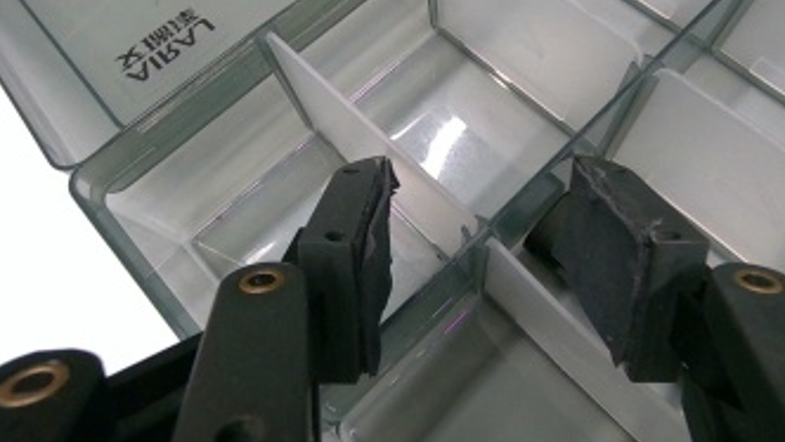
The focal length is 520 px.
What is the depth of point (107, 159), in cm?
10.2
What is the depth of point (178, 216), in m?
0.139
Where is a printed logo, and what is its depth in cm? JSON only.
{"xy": [150, 55], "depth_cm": 14.0}
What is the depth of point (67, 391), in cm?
5.1
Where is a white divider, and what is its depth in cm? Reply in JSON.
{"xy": [310, 86], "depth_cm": 10.8}
